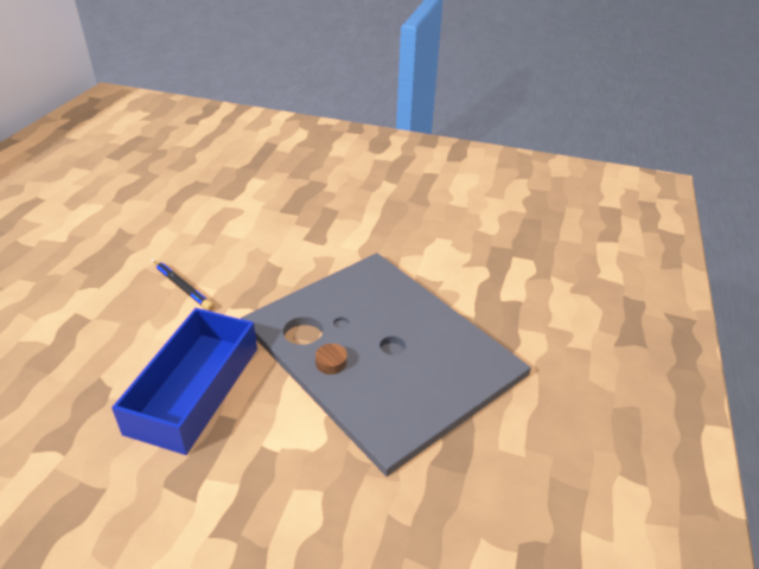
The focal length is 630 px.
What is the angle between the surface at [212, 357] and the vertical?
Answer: 90 deg
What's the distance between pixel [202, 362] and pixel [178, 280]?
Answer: 9.3 cm
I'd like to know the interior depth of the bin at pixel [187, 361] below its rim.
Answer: 2.5 cm
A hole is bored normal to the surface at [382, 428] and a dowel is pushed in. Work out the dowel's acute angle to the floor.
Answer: 90 deg
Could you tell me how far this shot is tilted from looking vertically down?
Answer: 50 deg
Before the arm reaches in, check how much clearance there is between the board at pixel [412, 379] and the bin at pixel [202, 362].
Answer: 0.4 cm
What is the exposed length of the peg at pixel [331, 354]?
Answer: 0.8 cm
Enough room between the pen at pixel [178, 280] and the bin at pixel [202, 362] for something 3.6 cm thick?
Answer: no
